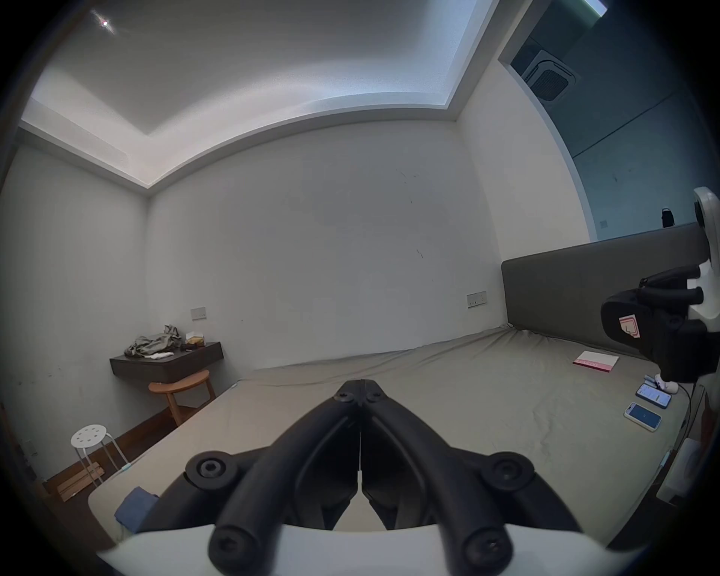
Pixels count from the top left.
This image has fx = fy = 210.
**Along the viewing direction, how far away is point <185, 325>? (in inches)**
56.6 inches

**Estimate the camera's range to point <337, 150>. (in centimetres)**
145.9 centimetres

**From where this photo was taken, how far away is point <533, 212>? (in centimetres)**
99.8 centimetres

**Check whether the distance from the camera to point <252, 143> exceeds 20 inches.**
Yep

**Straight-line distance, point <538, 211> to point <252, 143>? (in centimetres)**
220.7 centimetres

